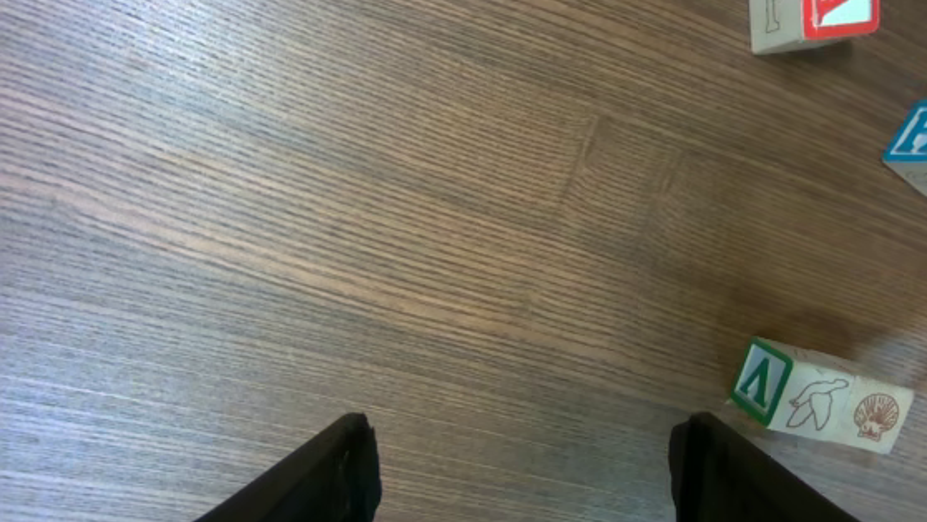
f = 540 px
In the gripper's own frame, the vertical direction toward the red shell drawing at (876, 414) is down.
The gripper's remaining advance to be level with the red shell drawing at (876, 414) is 0.096 m.
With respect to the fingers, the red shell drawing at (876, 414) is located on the right.
